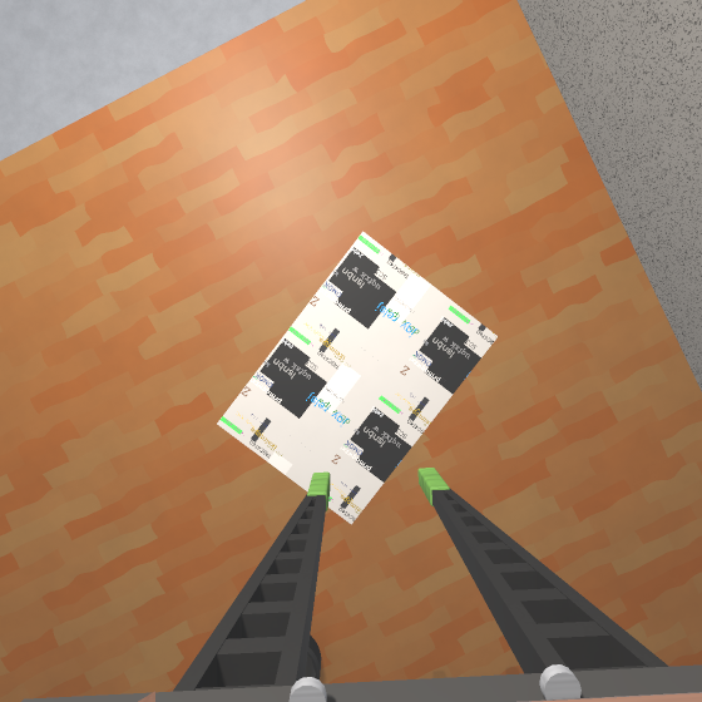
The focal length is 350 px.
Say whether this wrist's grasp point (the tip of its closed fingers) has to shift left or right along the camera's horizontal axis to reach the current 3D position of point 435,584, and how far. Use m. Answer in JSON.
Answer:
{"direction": "right", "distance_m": 0.097}

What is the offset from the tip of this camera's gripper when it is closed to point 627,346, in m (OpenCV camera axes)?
(0.332, -0.062, 0.277)

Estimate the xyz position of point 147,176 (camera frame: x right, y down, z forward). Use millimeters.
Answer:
(-245, -210, 419)

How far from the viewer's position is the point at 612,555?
17.36 inches

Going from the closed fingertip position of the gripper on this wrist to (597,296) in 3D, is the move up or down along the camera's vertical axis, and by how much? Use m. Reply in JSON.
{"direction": "up", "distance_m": 0.123}

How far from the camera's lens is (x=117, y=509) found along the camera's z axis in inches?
17.09

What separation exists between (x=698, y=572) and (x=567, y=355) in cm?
32.7

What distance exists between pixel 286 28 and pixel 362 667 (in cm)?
79.3

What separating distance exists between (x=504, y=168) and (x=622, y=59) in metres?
0.25

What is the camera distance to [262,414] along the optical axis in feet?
1.41

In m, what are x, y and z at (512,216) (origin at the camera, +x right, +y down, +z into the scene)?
(0.196, -0.164, 0.424)

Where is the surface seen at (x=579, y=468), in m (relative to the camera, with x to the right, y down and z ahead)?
(0.287, 0.147, 0.436)

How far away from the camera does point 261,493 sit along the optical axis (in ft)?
1.43

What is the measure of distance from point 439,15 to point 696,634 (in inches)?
32.83

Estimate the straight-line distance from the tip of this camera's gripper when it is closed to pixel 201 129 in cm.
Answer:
45.6

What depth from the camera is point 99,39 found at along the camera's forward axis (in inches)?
45.75

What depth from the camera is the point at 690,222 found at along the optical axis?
19.06 inches

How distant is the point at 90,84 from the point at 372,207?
4.499 feet

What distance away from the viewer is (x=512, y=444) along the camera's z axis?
0.43m

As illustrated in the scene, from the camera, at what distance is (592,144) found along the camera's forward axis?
56.6cm

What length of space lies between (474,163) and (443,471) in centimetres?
37.9

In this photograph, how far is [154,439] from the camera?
431mm
